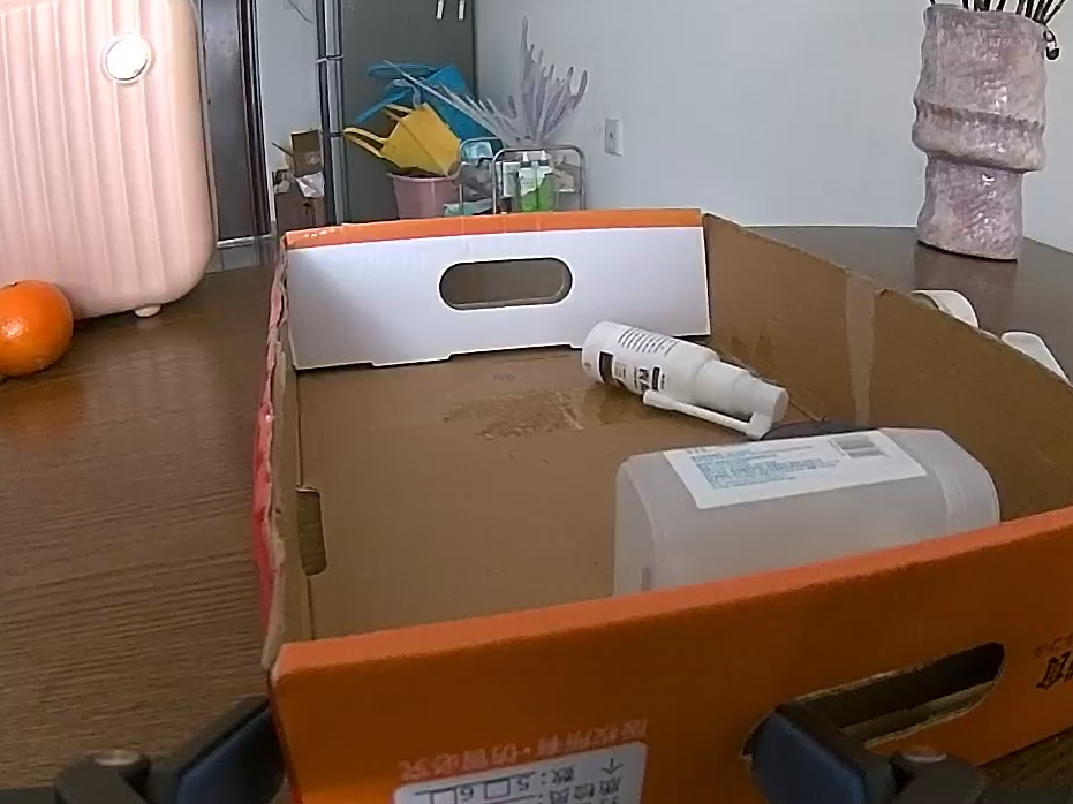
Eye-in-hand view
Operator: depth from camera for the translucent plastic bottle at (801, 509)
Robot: 16.3 cm
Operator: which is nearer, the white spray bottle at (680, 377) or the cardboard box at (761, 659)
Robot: the cardboard box
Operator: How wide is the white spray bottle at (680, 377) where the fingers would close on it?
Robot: 3.0 cm
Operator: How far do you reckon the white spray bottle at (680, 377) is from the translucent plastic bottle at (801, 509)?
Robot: 18.9 cm
